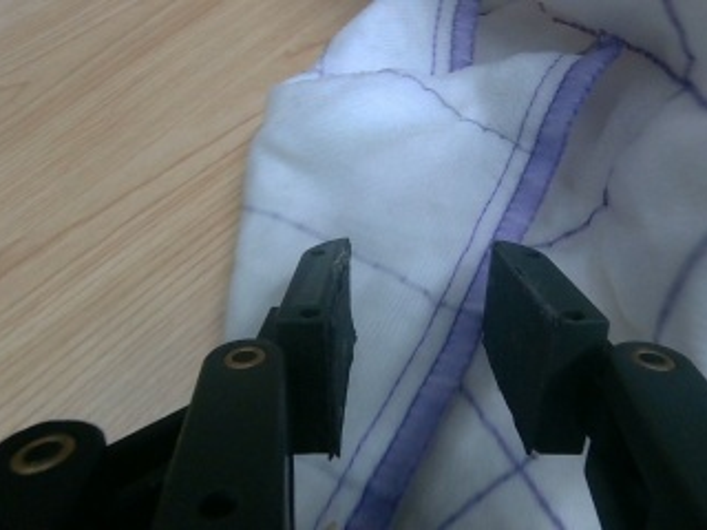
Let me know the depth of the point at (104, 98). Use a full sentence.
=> The point at (104, 98) lies at roughly 0.16 meters from the camera.
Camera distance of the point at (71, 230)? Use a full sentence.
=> The distance from the camera to the point at (71, 230) is 0.14 meters.
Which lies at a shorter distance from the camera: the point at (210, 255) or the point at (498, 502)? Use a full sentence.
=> Of the point at (210, 255) and the point at (498, 502), the lower depth value goes to the point at (498, 502).
